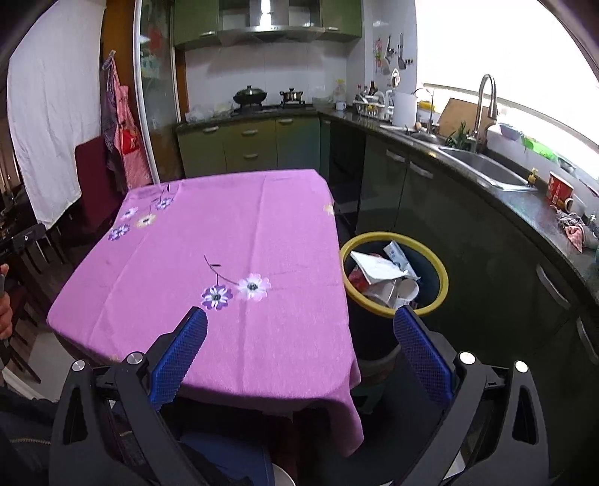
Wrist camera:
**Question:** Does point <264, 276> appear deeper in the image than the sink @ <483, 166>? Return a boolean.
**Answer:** False

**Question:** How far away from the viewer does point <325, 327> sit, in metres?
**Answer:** 0.276 m from the camera.

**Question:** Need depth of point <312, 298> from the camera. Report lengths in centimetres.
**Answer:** Point <312, 298> sits about 31.4 cm away.

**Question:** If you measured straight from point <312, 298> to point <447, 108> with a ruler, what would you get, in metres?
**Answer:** approx 1.447 m

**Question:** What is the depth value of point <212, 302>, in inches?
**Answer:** 12.1 in from the camera.

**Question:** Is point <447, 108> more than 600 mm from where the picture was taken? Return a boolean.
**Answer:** True

